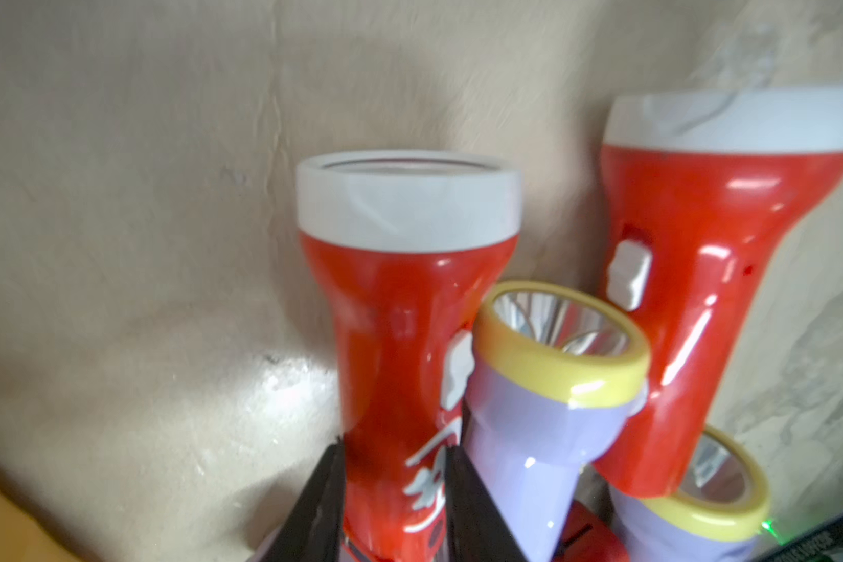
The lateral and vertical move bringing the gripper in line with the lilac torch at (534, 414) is 0.033m to the right and 0.021m up.
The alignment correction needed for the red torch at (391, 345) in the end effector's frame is 0.002m to the left and 0.042m up.
